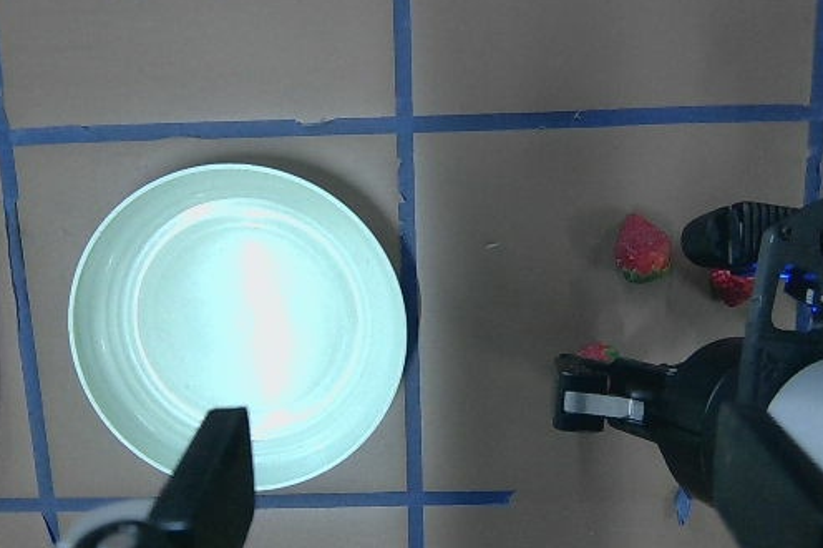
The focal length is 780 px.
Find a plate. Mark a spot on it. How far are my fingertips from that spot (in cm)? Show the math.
Where the fingertips would meet: at (482, 427), depth ~ 15.9 cm
Plate: at (231, 288), depth ~ 46.3 cm
Forward = object depth - fingertip depth = 46.3 - 15.9 = 30.4 cm
Right of the fingertips ~ -12.8 cm
Down from the fingertips ~ -1.0 cm
Total distance = sqrt(forward**2 + right**2 + down**2) = sqrt(30.4**2 + (-12.8)**2 + (-1.0)**2) = 33.0 cm
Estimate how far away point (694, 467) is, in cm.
30.0
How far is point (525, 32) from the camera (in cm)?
43.5
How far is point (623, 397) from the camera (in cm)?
33.5
